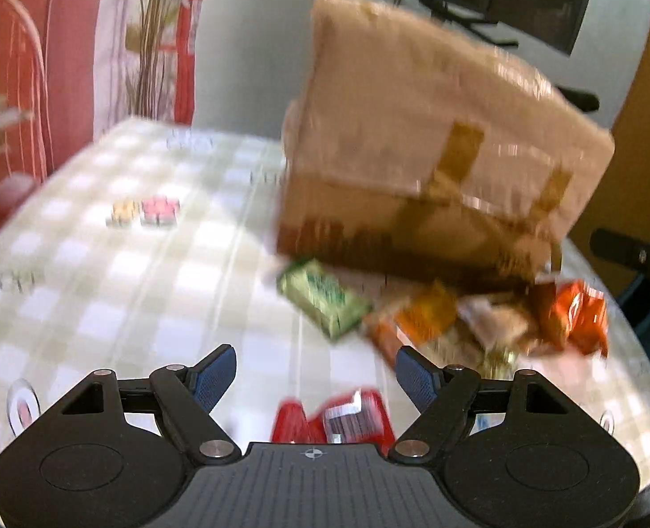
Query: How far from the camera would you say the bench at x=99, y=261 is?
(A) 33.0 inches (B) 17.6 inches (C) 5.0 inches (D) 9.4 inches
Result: D
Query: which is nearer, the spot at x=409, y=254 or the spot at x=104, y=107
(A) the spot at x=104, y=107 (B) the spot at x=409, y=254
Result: B
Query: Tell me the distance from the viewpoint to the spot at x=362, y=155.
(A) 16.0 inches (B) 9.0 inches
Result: B
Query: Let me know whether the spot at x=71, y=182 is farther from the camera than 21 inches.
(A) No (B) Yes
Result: A
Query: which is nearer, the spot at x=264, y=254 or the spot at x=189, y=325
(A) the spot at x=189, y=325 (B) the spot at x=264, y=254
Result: A
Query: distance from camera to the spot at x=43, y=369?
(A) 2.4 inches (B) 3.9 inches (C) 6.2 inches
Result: C
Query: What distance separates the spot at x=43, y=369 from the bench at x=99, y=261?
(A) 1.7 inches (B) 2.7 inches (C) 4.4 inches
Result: C
